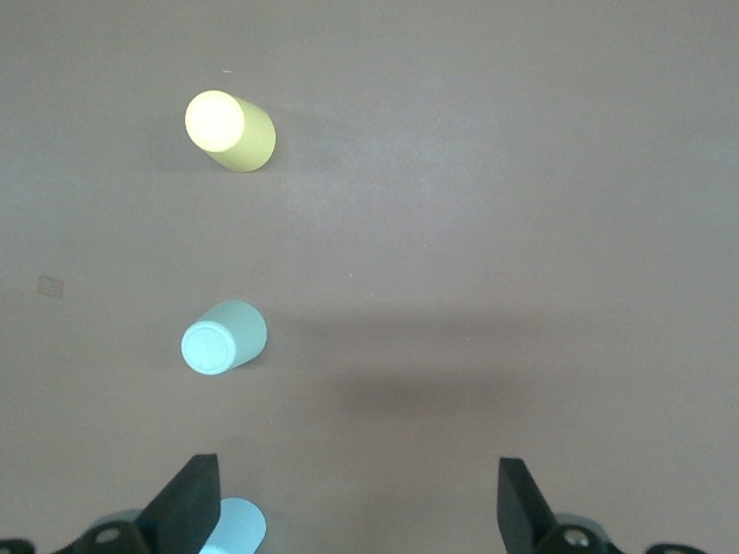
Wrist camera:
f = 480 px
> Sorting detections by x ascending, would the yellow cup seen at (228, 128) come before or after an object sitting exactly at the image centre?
before
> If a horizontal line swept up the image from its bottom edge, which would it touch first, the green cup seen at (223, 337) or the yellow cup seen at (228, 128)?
the green cup
